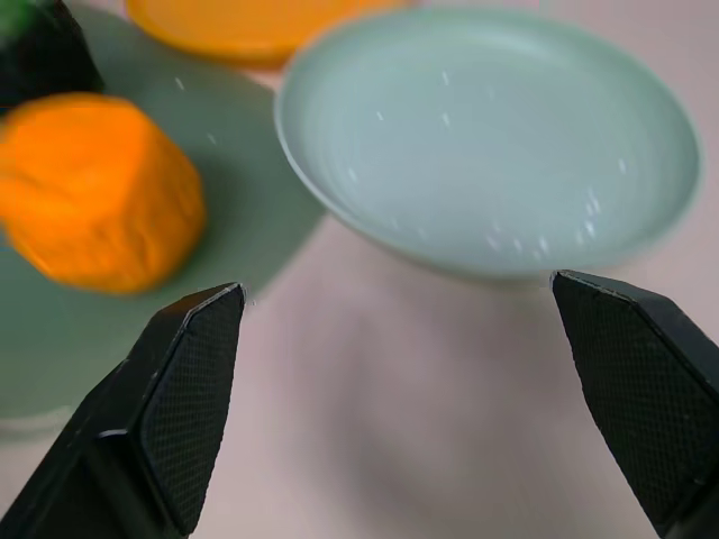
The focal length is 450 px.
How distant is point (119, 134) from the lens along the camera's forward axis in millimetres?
149

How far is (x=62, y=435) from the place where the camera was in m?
0.06

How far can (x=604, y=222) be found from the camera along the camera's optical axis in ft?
0.63

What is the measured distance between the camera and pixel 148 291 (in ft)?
0.59

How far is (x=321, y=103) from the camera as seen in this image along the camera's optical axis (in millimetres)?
235

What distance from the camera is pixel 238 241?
0.20 m

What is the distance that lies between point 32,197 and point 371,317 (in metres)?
0.12

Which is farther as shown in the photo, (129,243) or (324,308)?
(324,308)

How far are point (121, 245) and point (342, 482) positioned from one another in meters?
0.10

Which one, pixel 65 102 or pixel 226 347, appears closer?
pixel 226 347

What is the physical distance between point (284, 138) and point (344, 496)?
150mm

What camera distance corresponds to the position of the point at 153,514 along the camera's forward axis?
2.42 inches

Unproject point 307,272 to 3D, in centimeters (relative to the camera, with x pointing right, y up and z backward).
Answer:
(-1.9, -0.1, -18.7)

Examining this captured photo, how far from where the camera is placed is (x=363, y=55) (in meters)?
0.26

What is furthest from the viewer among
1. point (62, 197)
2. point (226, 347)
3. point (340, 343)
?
point (340, 343)

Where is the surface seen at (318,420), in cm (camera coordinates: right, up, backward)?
(-1.2, -5.2, -15.1)

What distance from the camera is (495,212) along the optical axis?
0.20 m

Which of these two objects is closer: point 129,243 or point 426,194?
point 129,243

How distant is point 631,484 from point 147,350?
0.08 meters

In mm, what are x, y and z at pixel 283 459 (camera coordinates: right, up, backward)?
(-23, -62, -142)

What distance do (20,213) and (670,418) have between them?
171 mm

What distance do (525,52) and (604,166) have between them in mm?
96

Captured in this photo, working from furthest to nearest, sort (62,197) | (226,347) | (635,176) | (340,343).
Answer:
(635,176) → (340,343) → (62,197) → (226,347)
